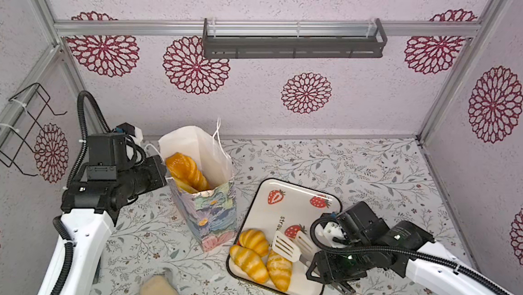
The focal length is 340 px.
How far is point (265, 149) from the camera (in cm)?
121.0
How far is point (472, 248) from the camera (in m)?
1.016
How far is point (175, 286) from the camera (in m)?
0.901
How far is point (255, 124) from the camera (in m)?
1.249
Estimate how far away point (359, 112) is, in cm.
122.0
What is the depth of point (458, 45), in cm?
101.2
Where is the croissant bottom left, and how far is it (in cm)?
(250, 263), 88.8 cm
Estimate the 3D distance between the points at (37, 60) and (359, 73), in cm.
93.9
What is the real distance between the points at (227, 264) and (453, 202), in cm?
78.0
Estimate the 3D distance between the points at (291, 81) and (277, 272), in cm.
60.9
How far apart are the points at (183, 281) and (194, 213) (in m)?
0.225
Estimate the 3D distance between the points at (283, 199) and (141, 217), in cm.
44.4
